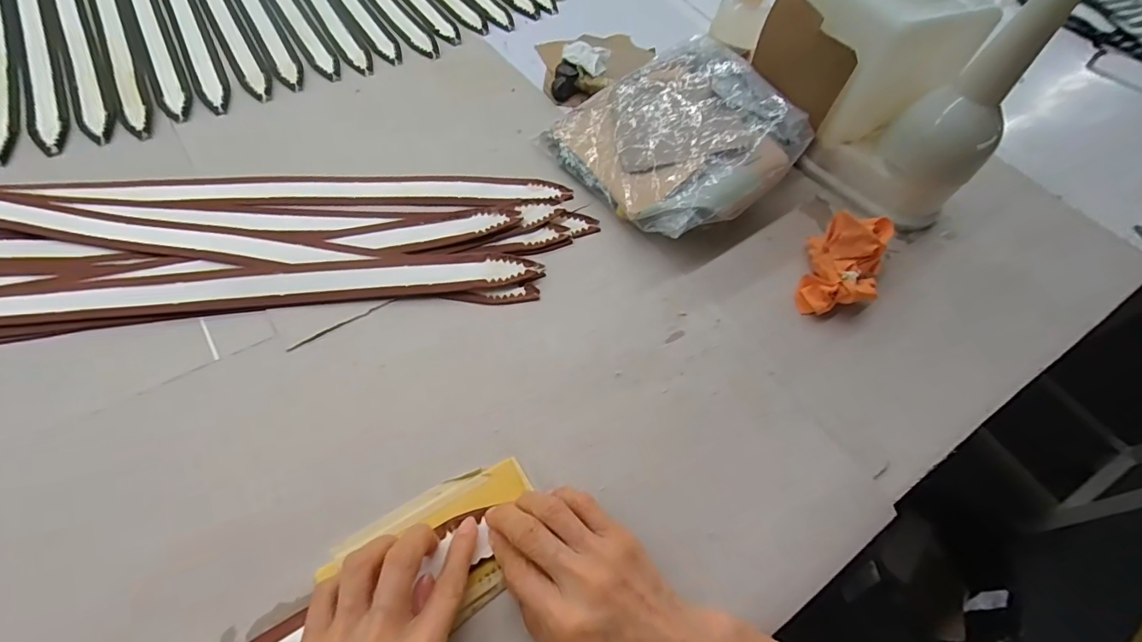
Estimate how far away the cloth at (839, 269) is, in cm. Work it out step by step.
Edges: (845, 210), (820, 316)
Actual span ≈ 9.6 cm
Span in pixels = √((845 - 820)² + (316 - 210)²) = 109 px
Focal length ≈ 490 px
Depth = focal length × actual span / span in pixels = 490 × 9.6 / 109 = 43.2 cm
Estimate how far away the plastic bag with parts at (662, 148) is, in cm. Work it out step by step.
Edges: (606, 202), (759, 74)
Actual span ≈ 20.5 cm
Span in pixels = √((759 - 606)² + (202 - 74)²) = 199 px
Depth = focal length × actual span / span in pixels = 490 × 20.5 / 199 = 50.5 cm
